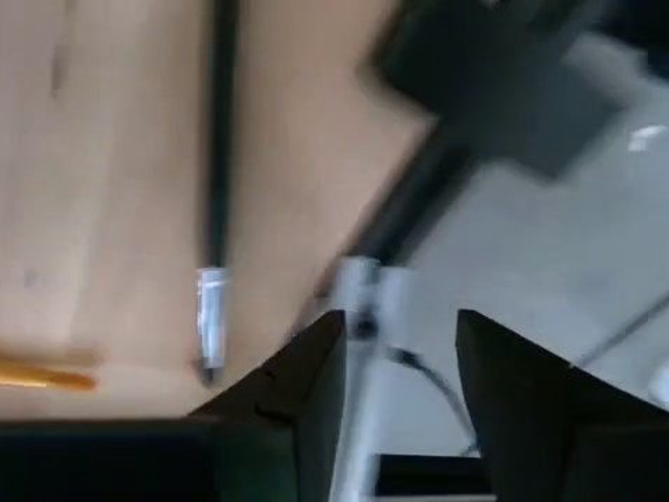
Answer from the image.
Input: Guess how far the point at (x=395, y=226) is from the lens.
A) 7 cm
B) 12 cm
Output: B)
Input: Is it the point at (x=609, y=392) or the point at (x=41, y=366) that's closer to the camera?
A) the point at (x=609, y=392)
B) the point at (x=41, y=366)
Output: A)
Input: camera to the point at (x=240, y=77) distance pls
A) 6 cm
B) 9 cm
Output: B)
